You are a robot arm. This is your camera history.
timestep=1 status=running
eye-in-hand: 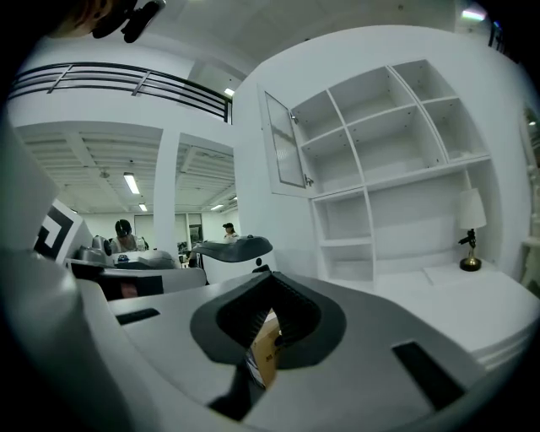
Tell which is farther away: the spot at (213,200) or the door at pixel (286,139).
spot at (213,200)
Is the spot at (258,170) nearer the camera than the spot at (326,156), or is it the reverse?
spot at (326,156)
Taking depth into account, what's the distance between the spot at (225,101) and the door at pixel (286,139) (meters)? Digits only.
2.42
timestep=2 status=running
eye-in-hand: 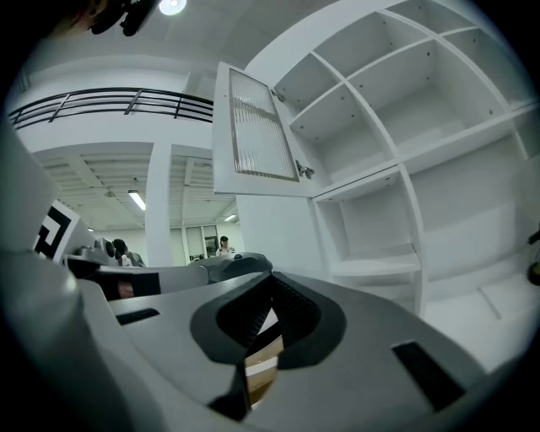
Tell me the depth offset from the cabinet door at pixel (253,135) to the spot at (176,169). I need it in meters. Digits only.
1.50
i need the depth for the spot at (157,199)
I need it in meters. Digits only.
0.95
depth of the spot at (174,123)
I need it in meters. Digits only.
1.17
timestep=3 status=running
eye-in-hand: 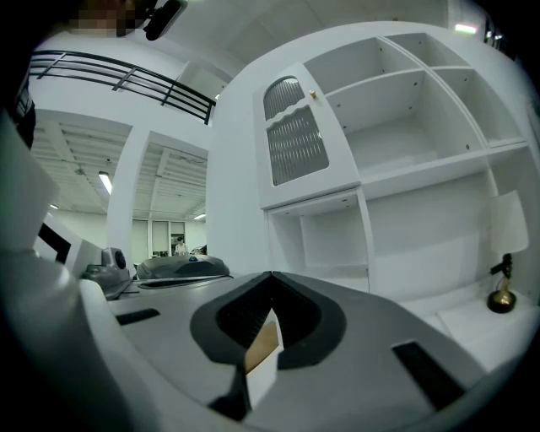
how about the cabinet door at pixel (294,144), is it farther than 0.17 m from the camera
yes
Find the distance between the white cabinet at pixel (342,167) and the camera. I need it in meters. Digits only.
0.27
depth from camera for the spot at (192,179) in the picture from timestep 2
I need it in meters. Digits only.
2.22
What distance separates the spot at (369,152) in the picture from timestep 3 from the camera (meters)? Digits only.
0.43
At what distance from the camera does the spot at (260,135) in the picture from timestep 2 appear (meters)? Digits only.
0.34
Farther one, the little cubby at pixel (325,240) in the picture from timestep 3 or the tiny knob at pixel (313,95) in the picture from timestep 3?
little cubby
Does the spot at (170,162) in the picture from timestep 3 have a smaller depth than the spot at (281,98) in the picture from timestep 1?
no
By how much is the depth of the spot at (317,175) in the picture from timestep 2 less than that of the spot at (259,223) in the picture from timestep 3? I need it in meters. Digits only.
0.31
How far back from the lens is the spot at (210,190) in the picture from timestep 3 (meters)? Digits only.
1.29
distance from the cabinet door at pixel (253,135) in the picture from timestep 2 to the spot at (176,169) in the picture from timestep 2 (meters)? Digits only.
2.24
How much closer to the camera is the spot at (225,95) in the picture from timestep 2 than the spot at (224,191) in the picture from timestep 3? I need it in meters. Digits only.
0.81
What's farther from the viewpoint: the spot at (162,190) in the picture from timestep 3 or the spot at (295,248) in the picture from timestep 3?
spot at (162,190) in the picture from timestep 3
